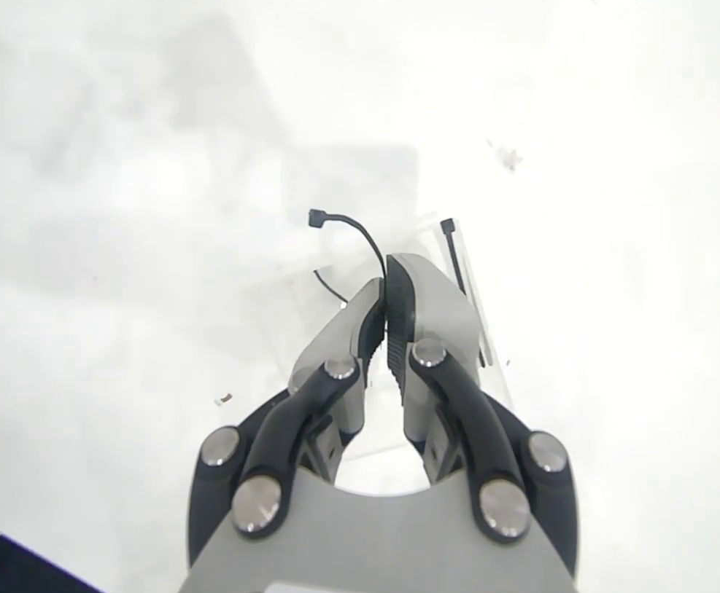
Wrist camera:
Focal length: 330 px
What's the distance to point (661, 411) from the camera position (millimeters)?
That's 172 mm.
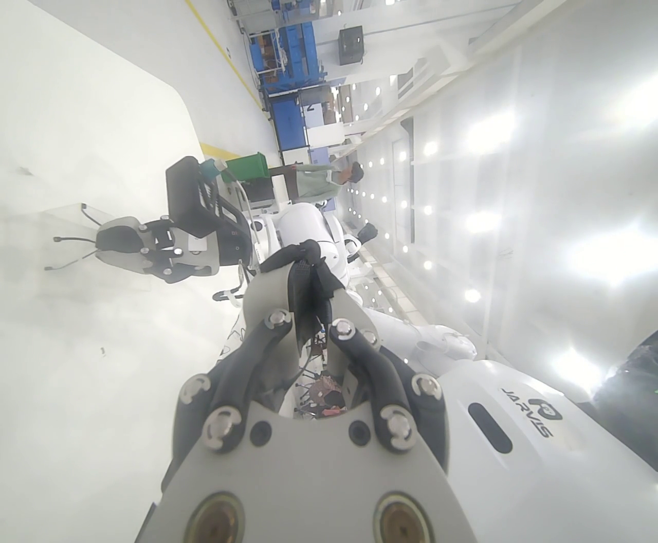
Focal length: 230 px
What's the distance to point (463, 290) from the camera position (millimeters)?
That's 5431 mm.
